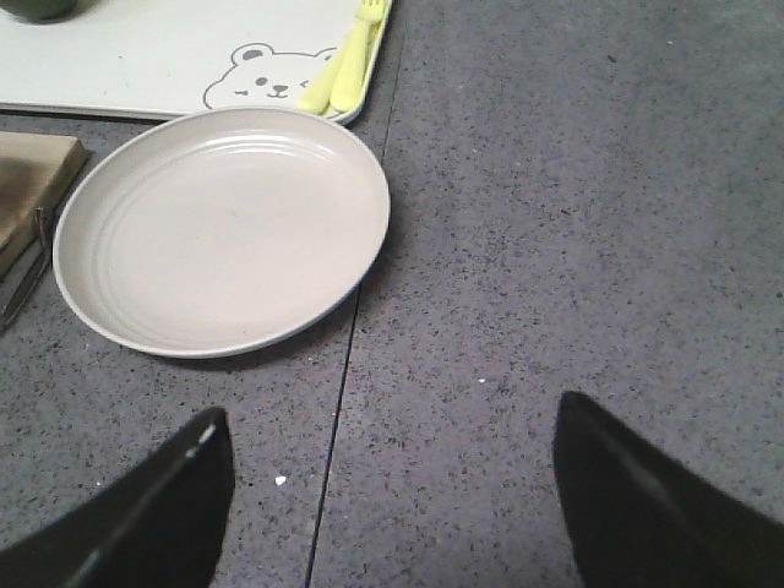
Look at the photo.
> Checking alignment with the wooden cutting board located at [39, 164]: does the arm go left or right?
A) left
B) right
A
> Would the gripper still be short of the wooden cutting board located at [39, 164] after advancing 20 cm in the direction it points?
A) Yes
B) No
A
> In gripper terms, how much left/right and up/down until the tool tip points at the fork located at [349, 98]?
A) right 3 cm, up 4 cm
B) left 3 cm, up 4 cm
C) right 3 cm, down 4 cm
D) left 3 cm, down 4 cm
B
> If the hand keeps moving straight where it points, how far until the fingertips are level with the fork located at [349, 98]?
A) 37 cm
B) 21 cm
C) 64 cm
A
